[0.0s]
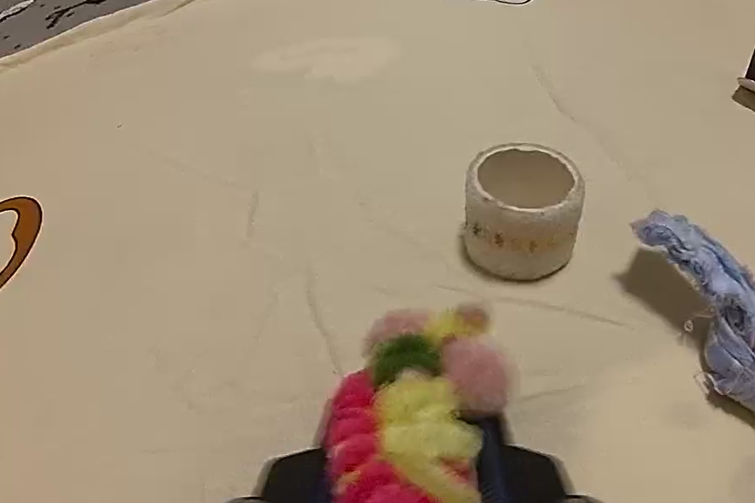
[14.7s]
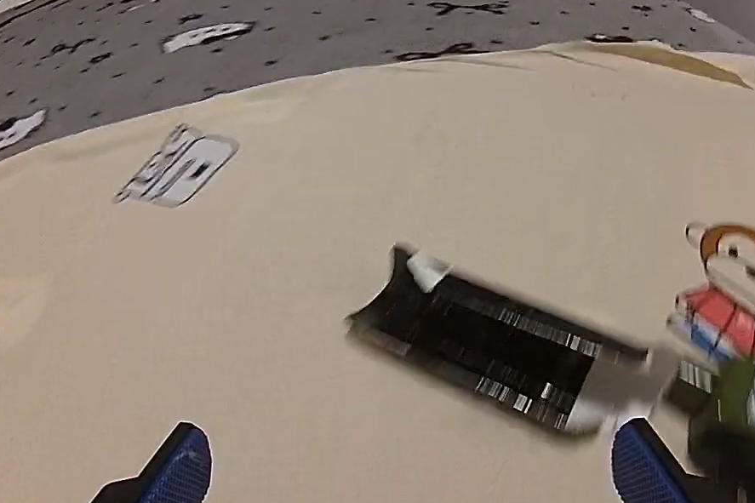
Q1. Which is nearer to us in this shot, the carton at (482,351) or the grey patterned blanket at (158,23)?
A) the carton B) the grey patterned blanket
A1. A

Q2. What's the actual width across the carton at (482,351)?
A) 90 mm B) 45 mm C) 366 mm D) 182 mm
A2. B

